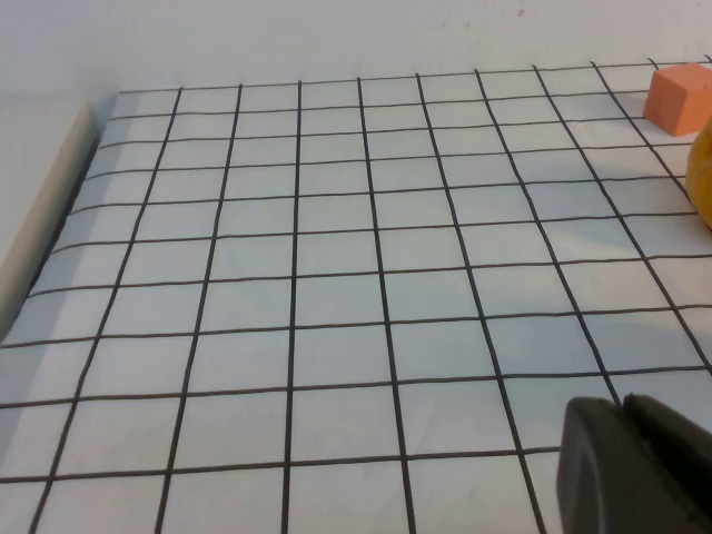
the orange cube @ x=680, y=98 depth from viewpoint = 0.49 metres
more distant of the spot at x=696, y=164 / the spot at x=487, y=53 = The spot at x=487, y=53
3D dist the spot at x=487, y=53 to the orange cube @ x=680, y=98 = 0.17 metres
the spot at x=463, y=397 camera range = 0.32 metres
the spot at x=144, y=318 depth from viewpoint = 0.37 metres
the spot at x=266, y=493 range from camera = 0.29 metres
